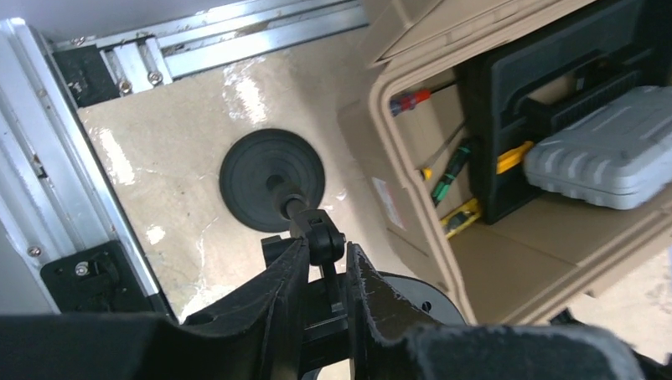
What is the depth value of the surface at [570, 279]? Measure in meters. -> 0.294
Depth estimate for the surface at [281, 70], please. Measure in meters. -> 0.372
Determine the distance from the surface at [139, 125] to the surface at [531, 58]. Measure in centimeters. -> 39.8
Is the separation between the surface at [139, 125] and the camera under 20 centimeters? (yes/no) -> no
